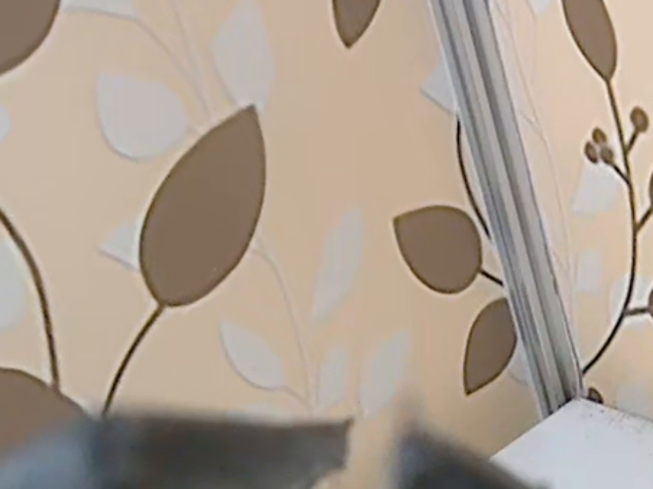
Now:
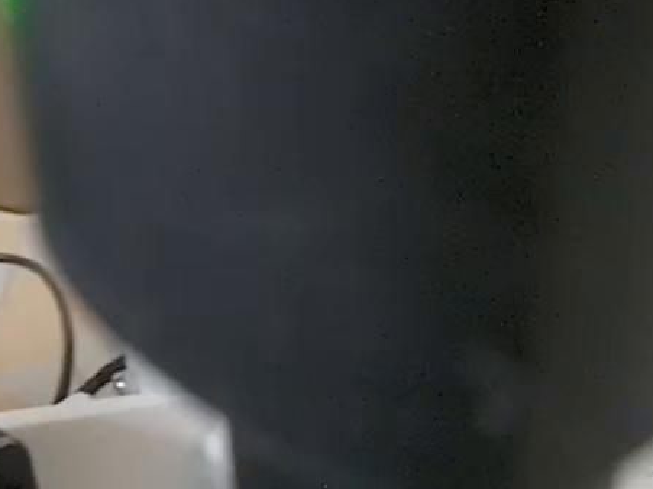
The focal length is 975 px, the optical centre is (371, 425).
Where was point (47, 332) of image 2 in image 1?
out of view
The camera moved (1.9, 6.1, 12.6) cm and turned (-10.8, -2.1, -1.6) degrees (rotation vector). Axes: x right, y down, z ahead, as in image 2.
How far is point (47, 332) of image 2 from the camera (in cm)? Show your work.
In image 1: out of view, so can't triangulate
Depth ≈ 65.4 cm
